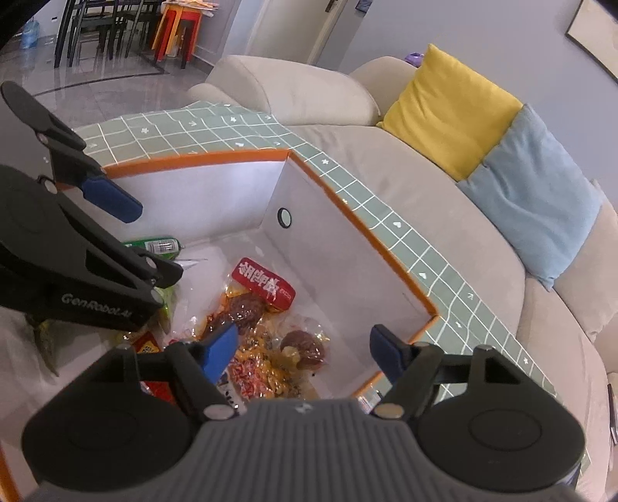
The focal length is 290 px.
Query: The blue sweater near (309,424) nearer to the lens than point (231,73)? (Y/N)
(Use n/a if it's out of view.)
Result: n/a
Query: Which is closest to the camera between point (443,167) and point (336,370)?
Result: Point (336,370).
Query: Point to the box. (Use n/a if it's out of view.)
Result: (360,267)
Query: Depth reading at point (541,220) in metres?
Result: 0.625 m.
